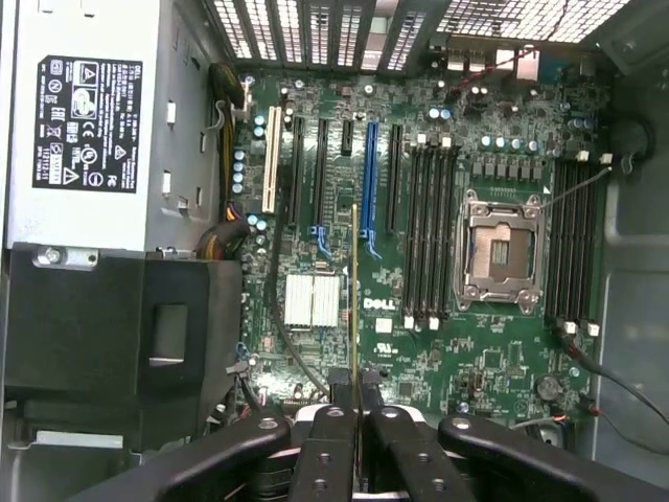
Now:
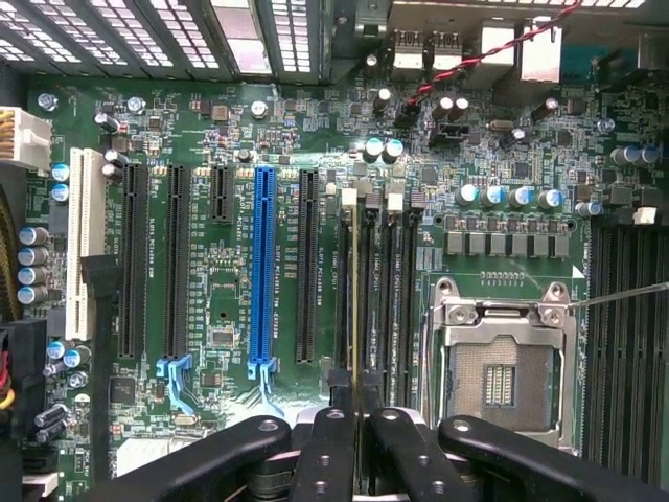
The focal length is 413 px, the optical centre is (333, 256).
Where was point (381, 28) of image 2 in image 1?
[442, 48]
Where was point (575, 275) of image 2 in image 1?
[545, 191]
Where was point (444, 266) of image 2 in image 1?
[470, 183]
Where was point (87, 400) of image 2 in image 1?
[264, 252]
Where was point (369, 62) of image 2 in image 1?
[433, 65]
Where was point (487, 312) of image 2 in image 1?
[494, 209]
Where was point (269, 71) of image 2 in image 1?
[376, 69]
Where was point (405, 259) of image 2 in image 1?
[448, 178]
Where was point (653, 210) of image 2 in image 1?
[587, 153]
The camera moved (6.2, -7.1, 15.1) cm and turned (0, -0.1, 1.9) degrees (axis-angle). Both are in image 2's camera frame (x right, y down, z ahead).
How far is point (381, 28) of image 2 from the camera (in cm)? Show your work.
Same point in image 1: (442, 48)
Lens distortion: small
Corrected for the turn = (442, 48) rotated by (0, 0.1, -1.9) degrees = (436, 44)
Disparity in x = 436 − 381 = 55 px
Pixels from centre = 436 − 333 = 103 px
Depth = (focal length × move right − pixels from centre × move ahead) ÷ disparity = (413 × 6.2 − 103 × 15.1) ÷ 55 = (2560.6 − 1555.3) ÷ 55 = 1005.3 ÷ 55 = 18.3 cm
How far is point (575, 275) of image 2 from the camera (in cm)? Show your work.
Same point in image 1: (545, 191)
Lens distortion: small
Corrected for the turn = (545, 191) rotated by (0, 0.1, -1.9) degrees = (544, 184)
Disparity in y = 184 − 275 = -91 px
Pixels from centre = 184 − 256 = -72 px
Depth = (focal length × move down − pixels from centre × move ahead) ÷ disparity = (413 × (-7.1) − (-72) × 15.1) ÷ (-91) = (-2932.3 − (-1087.2)) ÷ (-91) = -1845.1 ÷ (-91) = 20.3 cm
